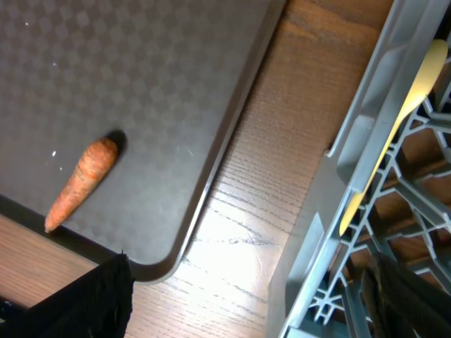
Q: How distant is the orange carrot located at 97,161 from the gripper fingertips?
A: about 0.223 meters
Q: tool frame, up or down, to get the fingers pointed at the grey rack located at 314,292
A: down
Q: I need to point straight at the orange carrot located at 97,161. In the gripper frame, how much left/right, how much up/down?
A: left by 0.132 meters; down by 0.036 meters
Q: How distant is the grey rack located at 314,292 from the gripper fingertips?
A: about 0.104 meters
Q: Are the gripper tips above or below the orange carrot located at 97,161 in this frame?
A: below
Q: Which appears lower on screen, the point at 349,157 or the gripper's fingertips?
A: the gripper's fingertips
